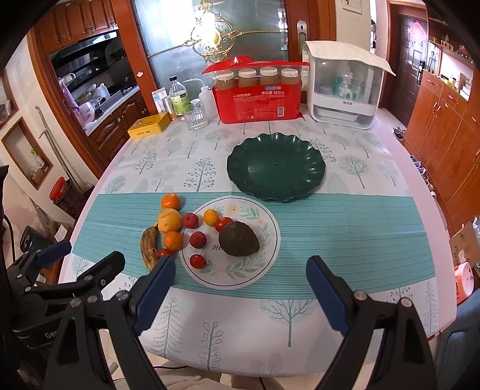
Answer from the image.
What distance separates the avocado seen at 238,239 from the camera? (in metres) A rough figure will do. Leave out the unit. 0.30
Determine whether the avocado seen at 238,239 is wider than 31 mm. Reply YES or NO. YES
